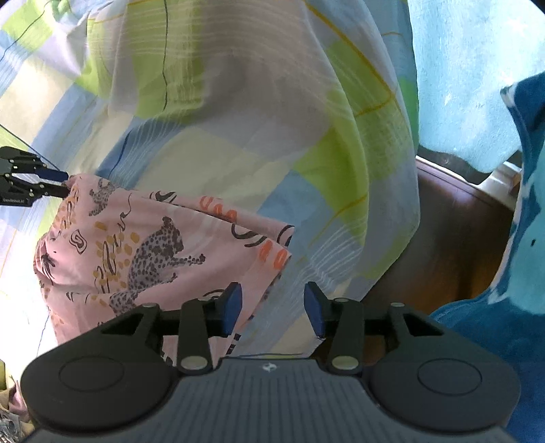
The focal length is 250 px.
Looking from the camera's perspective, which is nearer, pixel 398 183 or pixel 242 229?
pixel 242 229

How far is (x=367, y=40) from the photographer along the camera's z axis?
14.4 cm

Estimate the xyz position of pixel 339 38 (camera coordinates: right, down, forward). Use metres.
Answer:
(0.050, -0.139, 0.141)

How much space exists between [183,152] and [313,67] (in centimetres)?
16.3

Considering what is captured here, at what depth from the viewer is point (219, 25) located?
0.532 ft

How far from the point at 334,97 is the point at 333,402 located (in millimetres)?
182

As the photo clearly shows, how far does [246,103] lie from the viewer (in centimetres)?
21.2

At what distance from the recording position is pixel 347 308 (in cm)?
9.2

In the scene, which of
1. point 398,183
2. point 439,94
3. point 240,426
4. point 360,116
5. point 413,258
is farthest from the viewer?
point 413,258

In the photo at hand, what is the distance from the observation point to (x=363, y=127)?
0.635ft

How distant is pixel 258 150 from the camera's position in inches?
8.61

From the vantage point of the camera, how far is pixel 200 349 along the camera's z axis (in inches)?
2.62

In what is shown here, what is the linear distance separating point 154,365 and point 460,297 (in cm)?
59.8

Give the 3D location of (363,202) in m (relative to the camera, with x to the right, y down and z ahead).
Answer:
(0.085, -0.027, 0.222)

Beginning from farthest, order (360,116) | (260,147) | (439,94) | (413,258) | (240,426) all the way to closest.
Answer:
(413,258), (439,94), (260,147), (360,116), (240,426)

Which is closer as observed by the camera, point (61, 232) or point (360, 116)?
point (360, 116)

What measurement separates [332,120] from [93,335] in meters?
0.196

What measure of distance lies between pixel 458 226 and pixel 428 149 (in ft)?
0.627

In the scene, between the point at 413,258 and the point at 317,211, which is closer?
the point at 317,211

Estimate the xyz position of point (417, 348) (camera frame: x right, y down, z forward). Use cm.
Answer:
(4.3, 3.4, 6.0)

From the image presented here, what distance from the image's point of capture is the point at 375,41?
0.479 ft

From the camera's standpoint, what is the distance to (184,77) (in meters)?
0.226

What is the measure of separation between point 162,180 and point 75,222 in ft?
0.488
